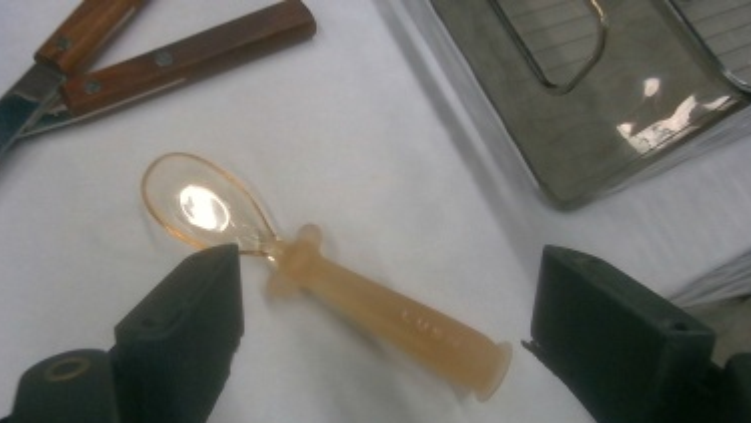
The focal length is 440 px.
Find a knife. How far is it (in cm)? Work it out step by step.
Pixel: (61, 53)
Edge pixels: (4, 94), (32, 120)
Size in the image = sqrt((32 - 4)**2 + (120 - 94)**2) = 38 px
Actual size ~ 1.3 cm
Depth = focal length * actual size / size in the image = 440 * 1.3 / 38 = 15.1 cm
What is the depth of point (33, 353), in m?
0.135
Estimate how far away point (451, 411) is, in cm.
14.6
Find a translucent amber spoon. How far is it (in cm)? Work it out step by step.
Pixel: (203, 205)
Edge pixels: (147, 171), (500, 381)
Size in the image = sqrt((500 - 147)**2 + (381 - 171)**2) = 411 px
Actual size ~ 14.2 cm
Depth = focal length * actual size / size in the image = 440 * 14.2 / 411 = 15.2 cm
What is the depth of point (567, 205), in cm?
16.7
